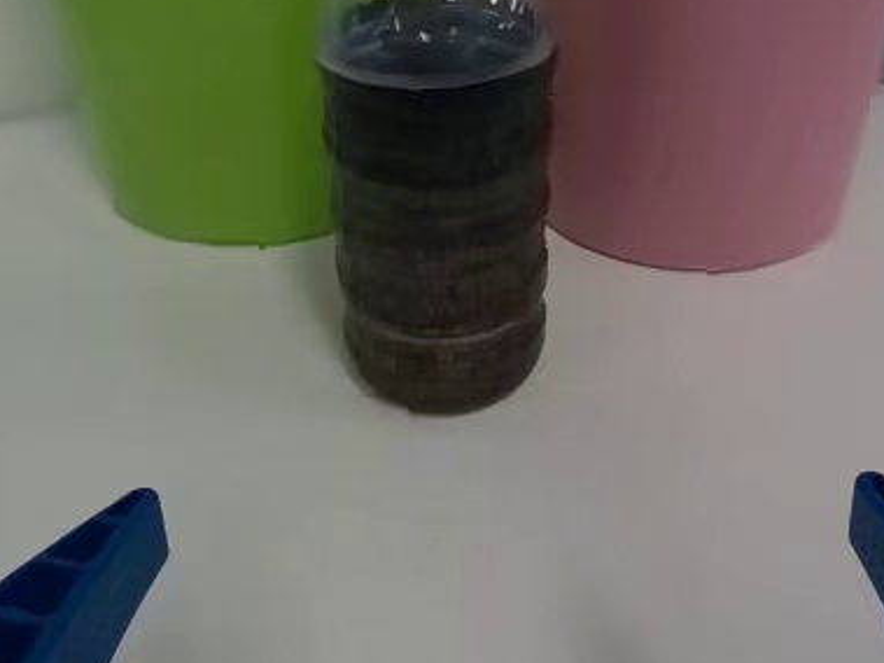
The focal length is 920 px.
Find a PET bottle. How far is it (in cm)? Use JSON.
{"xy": [442, 155], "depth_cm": 24.5}
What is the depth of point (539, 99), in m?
0.25
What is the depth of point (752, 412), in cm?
30.3
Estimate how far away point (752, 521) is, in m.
0.26
